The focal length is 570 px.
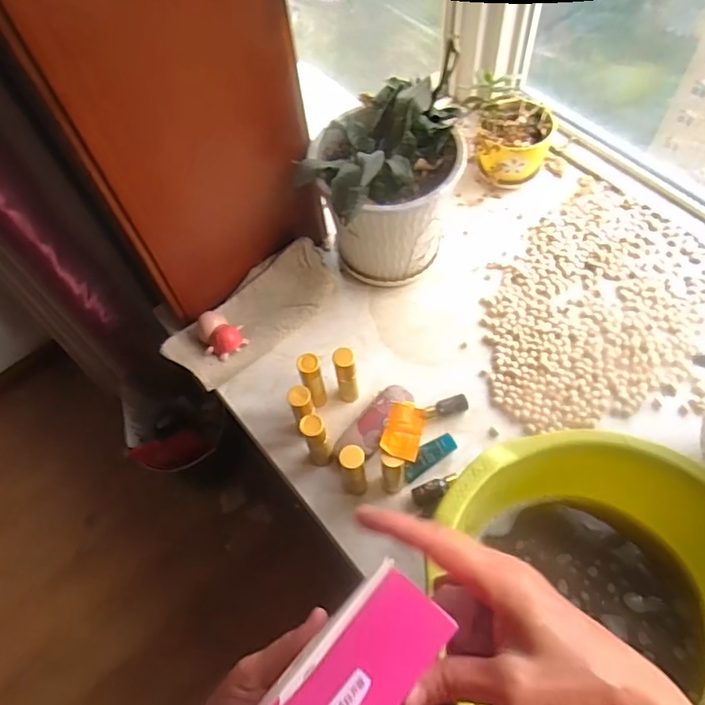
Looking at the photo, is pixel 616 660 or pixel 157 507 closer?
pixel 616 660

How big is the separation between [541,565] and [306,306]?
561 millimetres

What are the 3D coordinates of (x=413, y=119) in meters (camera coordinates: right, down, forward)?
(0.092, -0.348, 0.851)

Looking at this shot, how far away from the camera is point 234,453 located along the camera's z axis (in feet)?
4.626

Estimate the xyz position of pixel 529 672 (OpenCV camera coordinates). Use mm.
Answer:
(90, 162, 289)

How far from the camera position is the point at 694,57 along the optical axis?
1.127 meters

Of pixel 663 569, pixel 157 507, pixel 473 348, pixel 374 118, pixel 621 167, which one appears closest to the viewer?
pixel 663 569

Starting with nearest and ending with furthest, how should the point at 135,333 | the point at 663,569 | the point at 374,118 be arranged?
1. the point at 663,569
2. the point at 374,118
3. the point at 135,333

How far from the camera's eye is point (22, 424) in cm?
161.1

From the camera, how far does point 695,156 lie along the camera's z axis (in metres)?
1.182

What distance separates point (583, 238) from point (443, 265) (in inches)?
10.24

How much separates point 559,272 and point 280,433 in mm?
565

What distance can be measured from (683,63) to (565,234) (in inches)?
18.04

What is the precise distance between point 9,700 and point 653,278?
177.4cm

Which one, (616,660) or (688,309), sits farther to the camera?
(688,309)

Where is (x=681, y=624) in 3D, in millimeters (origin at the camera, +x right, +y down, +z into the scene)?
(398, 329, 688)

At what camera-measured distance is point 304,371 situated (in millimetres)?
819

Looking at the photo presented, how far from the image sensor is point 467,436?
0.873m

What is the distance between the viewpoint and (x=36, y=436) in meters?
1.610

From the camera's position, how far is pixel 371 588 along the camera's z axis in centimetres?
27.8

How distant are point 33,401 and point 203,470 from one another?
575 millimetres

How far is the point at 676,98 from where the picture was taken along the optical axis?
1.177 meters
